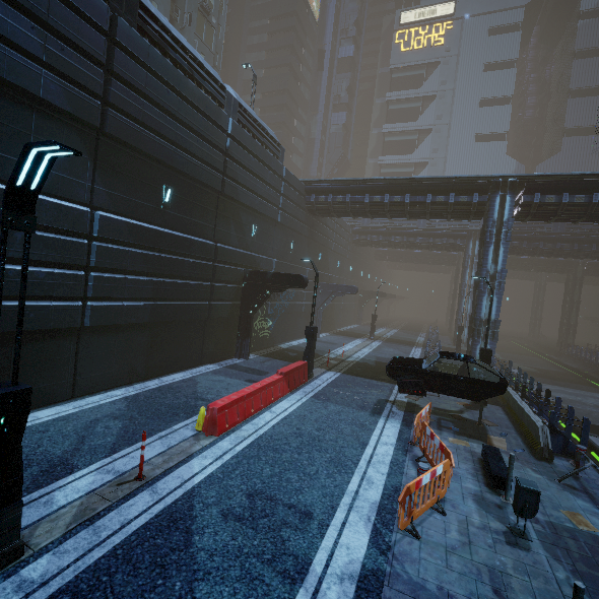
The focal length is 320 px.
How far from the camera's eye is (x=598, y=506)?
7.59m

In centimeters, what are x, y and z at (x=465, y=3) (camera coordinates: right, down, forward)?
(2904, -5181, 5624)

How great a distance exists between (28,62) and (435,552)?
13768 mm

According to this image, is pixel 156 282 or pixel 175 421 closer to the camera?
pixel 175 421

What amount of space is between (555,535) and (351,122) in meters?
68.7

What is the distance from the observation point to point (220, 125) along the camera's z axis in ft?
48.1

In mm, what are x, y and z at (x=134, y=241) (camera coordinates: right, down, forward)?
(-5730, -2033, 11279)

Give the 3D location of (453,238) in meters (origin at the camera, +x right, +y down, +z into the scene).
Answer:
(16.21, -6.49, 34.14)

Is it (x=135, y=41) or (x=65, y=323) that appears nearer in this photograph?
(x=65, y=323)

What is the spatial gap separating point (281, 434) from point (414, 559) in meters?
4.73

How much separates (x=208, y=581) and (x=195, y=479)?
96.2 inches

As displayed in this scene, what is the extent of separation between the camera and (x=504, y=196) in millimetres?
21423

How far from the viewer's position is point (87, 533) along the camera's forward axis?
5247mm

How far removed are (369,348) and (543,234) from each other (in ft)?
69.5

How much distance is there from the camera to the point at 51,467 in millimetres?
6777

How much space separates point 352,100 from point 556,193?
182 ft

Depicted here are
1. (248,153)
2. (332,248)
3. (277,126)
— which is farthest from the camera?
(277,126)

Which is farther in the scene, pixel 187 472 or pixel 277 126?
pixel 277 126

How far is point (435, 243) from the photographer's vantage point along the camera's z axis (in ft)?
114

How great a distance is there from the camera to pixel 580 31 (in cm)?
4999

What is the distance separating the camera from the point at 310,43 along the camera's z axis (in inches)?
2209

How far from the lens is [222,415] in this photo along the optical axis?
29.7 ft

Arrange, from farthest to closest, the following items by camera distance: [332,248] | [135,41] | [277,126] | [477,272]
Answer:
[277,126] > [332,248] > [477,272] > [135,41]
